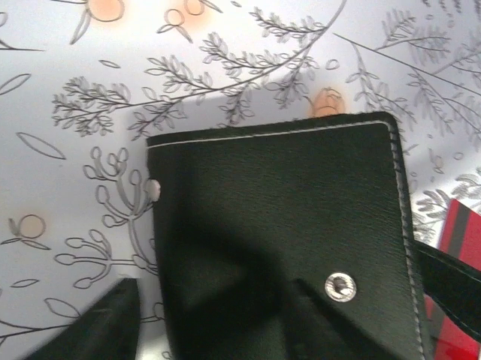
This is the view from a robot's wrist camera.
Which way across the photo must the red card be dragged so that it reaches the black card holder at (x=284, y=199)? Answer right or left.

Left

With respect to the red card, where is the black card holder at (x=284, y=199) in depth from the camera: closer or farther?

Closer

